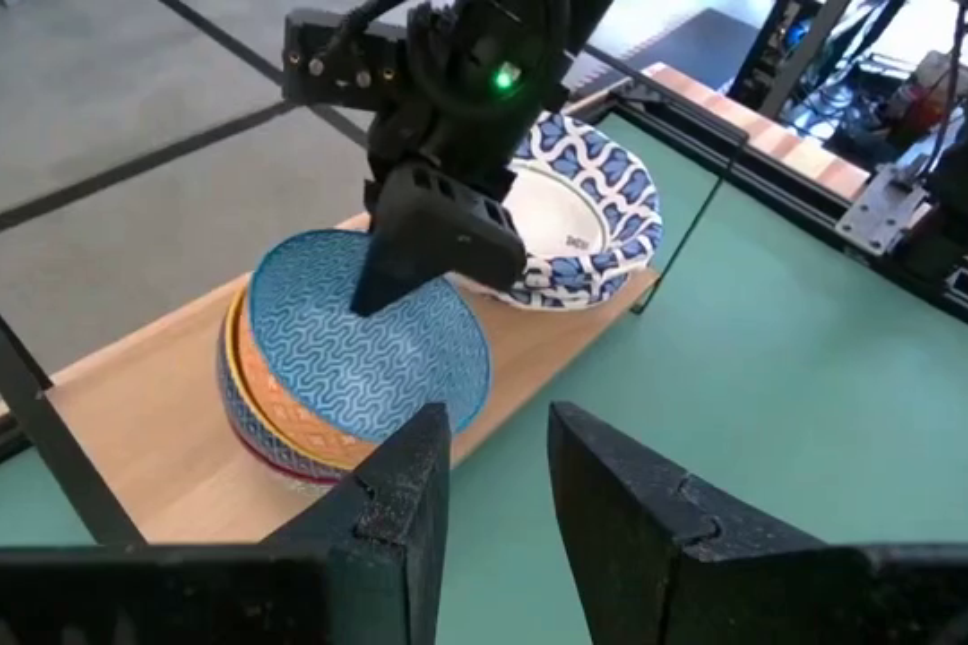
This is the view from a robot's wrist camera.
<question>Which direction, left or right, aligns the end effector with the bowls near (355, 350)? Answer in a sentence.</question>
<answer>For the bowls, it's left.</answer>
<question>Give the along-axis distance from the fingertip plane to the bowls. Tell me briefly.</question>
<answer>Approximately 177mm.</answer>
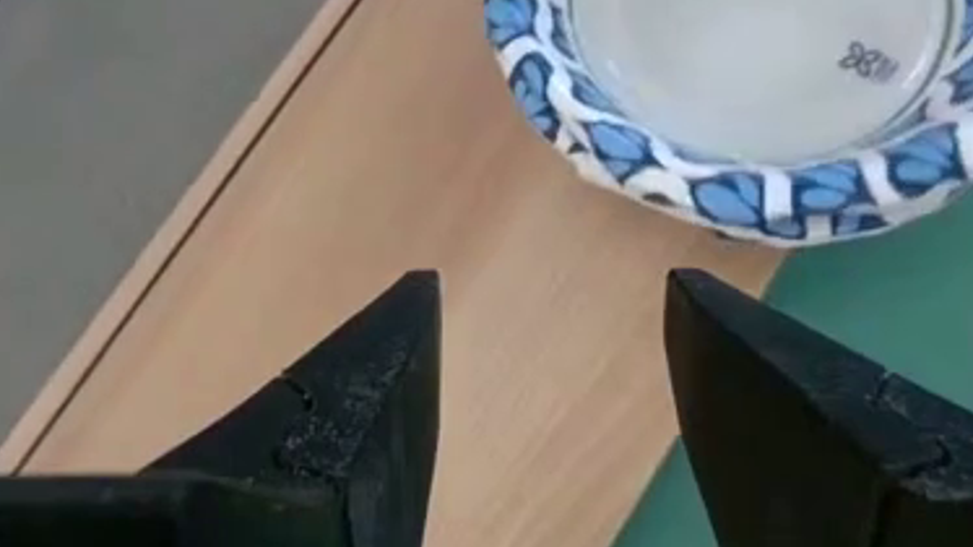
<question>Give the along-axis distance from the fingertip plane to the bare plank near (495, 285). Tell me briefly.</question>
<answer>Approximately 181mm.</answer>
